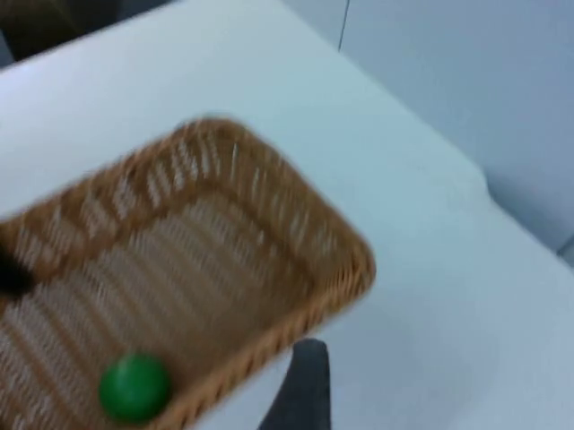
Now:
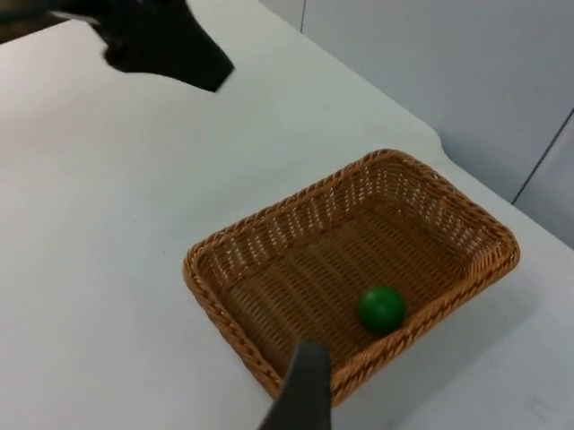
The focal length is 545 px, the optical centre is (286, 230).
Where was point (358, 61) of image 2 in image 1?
[400, 86]
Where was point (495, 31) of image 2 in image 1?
[558, 80]
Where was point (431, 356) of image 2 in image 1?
out of view
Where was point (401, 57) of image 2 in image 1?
[448, 90]
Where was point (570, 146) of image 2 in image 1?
out of view
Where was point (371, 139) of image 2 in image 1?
[410, 179]
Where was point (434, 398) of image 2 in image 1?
out of view
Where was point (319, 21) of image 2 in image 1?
[359, 39]
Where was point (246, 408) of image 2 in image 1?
out of view
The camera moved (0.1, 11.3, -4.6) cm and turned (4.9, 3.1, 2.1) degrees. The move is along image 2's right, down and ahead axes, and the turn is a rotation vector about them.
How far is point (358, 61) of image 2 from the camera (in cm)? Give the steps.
Same point in image 1: (400, 86)
Lens distortion: small
Corrected for the turn = (400, 86) rotated by (-4.9, -3.1, -2.1) degrees = (363, 133)
Disparity in y = 133 - 61 = 72 px
Pixels from centre = 133 - 230 = -97 px
Depth = (focal length * move down - pixels from centre * move ahead) / disparity = (545 * 11.3 - (-97) * (-4.6)) / 72 = (6158.5 - 446.2) / 72 = 5712.3 / 72 = 79.3 cm
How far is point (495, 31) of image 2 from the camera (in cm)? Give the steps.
Same point in image 1: (558, 80)
Lens distortion: small
Corrected for the turn = (558, 80) rotated by (-4.9, -3.1, -2.1) degrees = (513, 123)
Disparity in y = 123 - 31 = 92 px
Pixels from centre = 123 - 230 = -107 px
Depth = (focal length * move down - pixels from centre * move ahead) / disparity = (545 * 11.3 - (-107) * (-4.6)) / 92 = (6158.5 - 492.2) / 92 = 5666.3 / 92 = 61.6 cm
